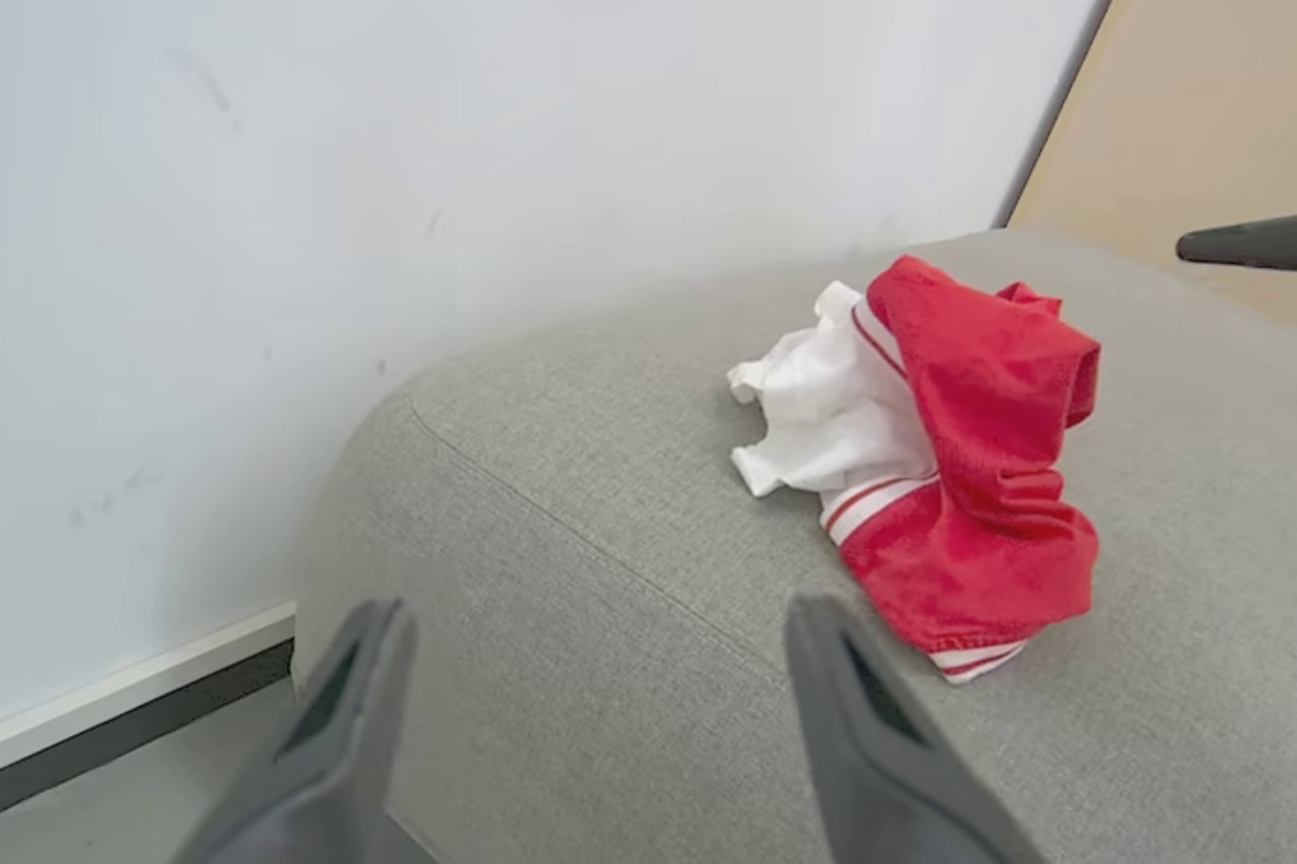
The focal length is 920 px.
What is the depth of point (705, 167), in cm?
81.3
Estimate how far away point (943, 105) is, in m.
1.119
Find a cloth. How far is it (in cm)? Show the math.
Position in the image: (923, 396)
Opposite edges: (813, 307), (1090, 576)
Size in the image = sqrt((1090 - 813)^2 + (576 - 307)^2) = 386 px
Actual size: about 17.1 cm
Depth = focal length * actual size / size in the image = 920 * 17.1 / 386 = 40.8 cm
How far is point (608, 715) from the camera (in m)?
0.396
